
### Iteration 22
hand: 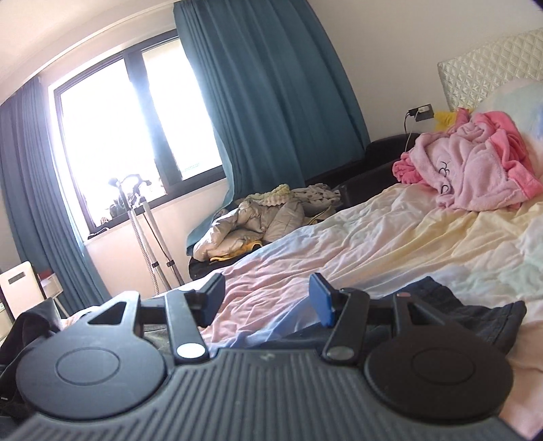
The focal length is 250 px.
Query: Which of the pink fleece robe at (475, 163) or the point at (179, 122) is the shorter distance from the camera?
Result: the pink fleece robe at (475, 163)
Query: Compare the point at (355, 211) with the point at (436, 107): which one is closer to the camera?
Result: the point at (355, 211)

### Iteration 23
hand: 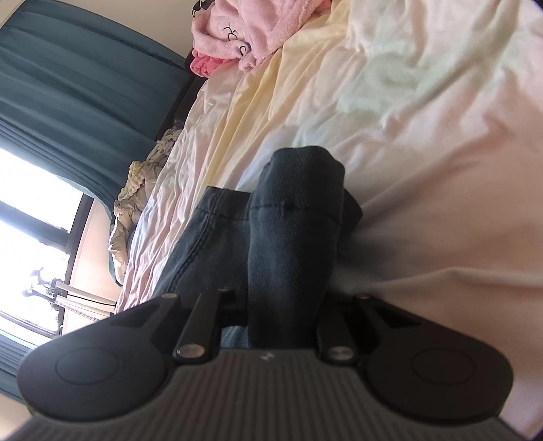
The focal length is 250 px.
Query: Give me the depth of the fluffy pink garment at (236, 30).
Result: about 17.3 in
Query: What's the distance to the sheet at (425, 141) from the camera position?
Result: about 4.5 in
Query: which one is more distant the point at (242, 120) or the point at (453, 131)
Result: the point at (242, 120)
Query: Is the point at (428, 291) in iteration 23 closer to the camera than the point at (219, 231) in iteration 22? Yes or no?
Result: yes
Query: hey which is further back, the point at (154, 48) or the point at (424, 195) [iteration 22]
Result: the point at (154, 48)
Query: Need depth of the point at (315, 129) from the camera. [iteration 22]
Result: about 70.2 in
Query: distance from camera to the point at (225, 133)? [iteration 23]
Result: about 13.8 in
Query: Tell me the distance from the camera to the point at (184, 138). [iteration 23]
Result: about 22.0 in
